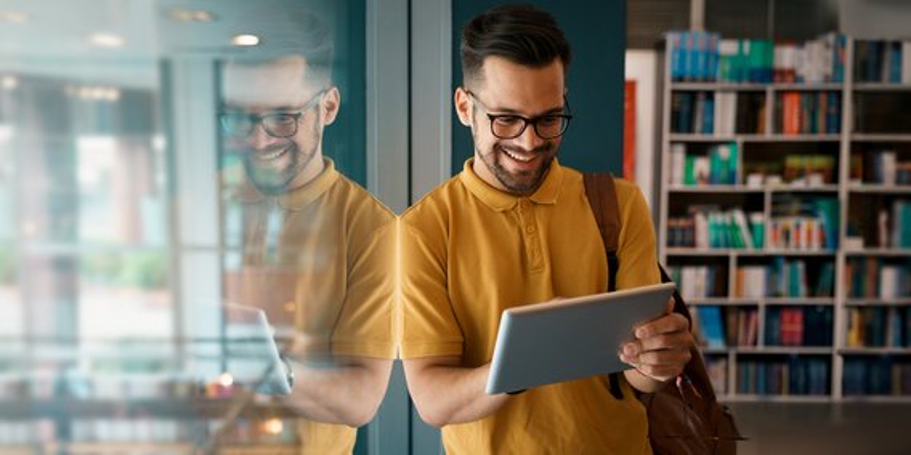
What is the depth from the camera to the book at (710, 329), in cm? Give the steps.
Opposite edges: (708, 306), (713, 348)
Real size across the line of sight: about 31.2 cm
Size in the image = sqrt((713 - 708)^2 + (348 - 306)^2) = 42 px
Focal length: about 740 px
Distance from the camera = focal length * real size / size in the image = 740 * 31.2 / 42 = 549.7 cm
